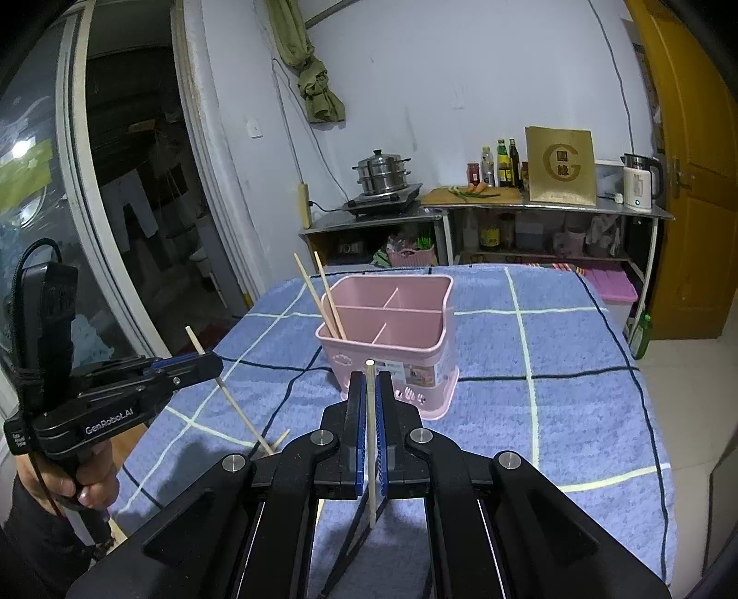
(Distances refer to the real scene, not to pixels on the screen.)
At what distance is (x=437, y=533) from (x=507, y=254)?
1539mm

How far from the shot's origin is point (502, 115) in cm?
110.1

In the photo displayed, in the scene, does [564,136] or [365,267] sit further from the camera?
[365,267]

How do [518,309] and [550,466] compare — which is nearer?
[550,466]

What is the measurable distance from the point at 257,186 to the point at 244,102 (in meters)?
0.451

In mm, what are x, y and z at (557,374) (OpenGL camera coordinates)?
(249, -85, -304)

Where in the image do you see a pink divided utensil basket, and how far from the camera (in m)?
[434,369], 0.273 m

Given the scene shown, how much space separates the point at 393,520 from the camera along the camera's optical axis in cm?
21.6

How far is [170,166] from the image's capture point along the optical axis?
2.176m

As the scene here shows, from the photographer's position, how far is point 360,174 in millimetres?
1316

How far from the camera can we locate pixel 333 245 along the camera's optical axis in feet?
5.205

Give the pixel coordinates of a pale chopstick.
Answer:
(370, 438)

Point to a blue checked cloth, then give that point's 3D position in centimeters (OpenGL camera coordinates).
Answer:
[577,369], at (28.0, -8.0, -29.6)

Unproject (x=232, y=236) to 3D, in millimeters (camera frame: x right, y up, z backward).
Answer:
(-630, 343, -1200)

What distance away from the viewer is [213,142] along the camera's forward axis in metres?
0.961

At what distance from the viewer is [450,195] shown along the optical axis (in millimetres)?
1174

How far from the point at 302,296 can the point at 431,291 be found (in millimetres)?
414

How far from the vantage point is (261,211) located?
1.201 meters

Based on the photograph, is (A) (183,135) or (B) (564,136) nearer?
(B) (564,136)

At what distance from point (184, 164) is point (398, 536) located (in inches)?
126.26
